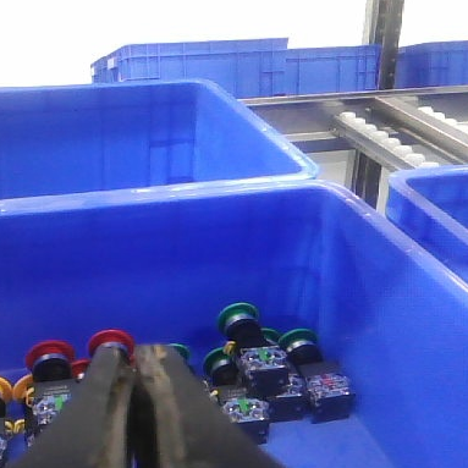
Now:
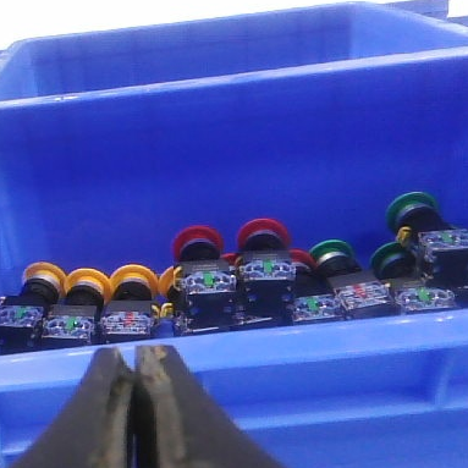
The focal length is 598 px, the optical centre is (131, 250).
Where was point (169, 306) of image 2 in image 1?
[22, 422]
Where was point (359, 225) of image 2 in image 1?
[196, 323]
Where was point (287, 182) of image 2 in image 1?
[134, 290]
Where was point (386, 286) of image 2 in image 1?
[214, 394]
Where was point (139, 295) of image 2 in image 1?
out of view
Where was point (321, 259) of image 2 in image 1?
hidden
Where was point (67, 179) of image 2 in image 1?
out of view
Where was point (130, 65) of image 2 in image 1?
out of view
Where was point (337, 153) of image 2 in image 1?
[178, 266]
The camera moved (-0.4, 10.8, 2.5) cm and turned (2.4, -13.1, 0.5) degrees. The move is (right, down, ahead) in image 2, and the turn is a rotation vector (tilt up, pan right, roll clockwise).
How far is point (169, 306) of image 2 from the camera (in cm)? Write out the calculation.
In image 1: (22, 422)
Lens distortion: small
With the camera's turn undone = (22, 422) rotated by (-2.4, 13.1, -0.5) degrees = (161, 447)
Shift in y = 447 − 306 = 141 px
Pixels from centre = 447 − 250 = 197 px
Depth = (focal length × move down − pixels from centre × move ahead) / shift = (598 × 10.8 − 197 × 2.5) / 141 = (6458.4 − 492.5) / 141 = 5965.9 / 141 = 42.3 cm
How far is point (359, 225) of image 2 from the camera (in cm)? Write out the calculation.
In image 1: (196, 323)
Lens distortion: small
With the camera's turn undone = (196, 323) rotated by (-2.4, 13.1, -0.5) degrees = (342, 352)
Shift in y = 352 − 225 = 127 px
Pixels from centre = 352 − 250 = 102 px
Depth = (focal length × move down − pixels from centre × move ahead) / shift = (598 × 10.8 − 102 × 2.5) / 127 = (6458.4 − 255) / 127 = 6203.4 / 127 = 48.8 cm
